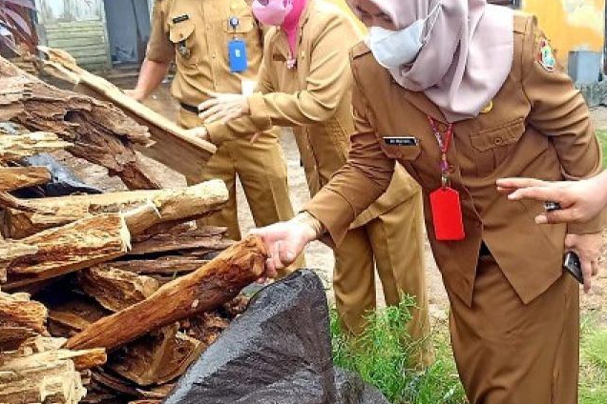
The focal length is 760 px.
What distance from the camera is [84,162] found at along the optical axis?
2977 mm

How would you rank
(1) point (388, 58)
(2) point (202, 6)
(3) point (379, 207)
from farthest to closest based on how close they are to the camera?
(2) point (202, 6) > (3) point (379, 207) > (1) point (388, 58)

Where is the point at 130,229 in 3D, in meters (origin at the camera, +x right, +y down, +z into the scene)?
(-0.53, 0.08, 2.36)

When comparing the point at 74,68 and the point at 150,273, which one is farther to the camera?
the point at 74,68

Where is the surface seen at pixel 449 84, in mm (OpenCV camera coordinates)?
(394, -319, 2030)

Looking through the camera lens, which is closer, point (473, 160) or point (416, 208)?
point (473, 160)

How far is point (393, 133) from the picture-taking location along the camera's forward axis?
2.20 metres

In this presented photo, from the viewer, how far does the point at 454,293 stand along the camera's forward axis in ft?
7.53

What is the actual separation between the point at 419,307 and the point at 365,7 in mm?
1648

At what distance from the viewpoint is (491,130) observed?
6.73 feet

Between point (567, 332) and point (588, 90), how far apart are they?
24.9 feet

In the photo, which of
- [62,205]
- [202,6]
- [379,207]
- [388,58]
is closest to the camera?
[388,58]

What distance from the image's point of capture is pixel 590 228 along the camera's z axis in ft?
6.94

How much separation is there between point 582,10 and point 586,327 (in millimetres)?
6517

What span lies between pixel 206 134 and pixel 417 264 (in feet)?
3.66

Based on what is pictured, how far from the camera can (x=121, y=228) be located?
2.15m

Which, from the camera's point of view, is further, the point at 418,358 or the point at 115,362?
the point at 418,358

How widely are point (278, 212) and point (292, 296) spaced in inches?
83.8

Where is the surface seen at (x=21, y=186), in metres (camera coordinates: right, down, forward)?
(-0.78, -0.04, 2.17)

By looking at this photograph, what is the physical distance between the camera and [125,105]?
3.10 metres

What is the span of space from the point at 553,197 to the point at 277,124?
182 centimetres

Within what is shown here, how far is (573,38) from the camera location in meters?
9.28

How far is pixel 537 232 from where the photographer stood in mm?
2110
